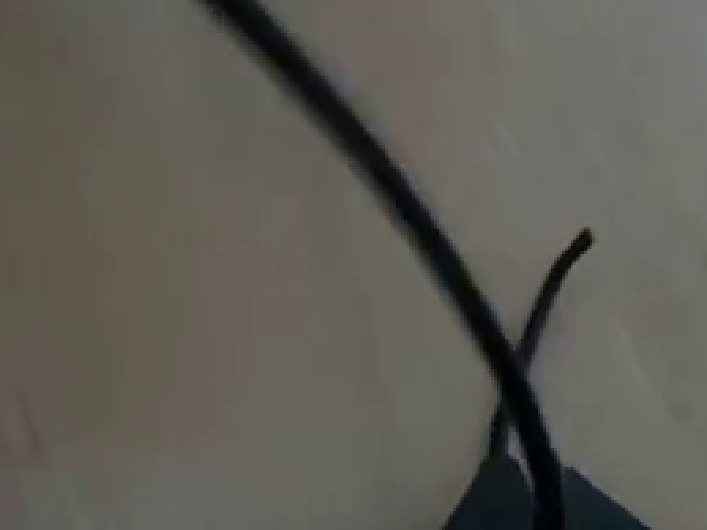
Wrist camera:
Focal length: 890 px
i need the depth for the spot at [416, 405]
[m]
0.11 m

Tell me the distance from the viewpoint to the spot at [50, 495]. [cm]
11 cm

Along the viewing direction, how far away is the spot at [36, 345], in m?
0.12 m

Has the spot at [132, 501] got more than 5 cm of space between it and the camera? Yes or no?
yes

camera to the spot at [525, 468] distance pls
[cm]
11 cm

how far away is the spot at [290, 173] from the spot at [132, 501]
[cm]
5 cm

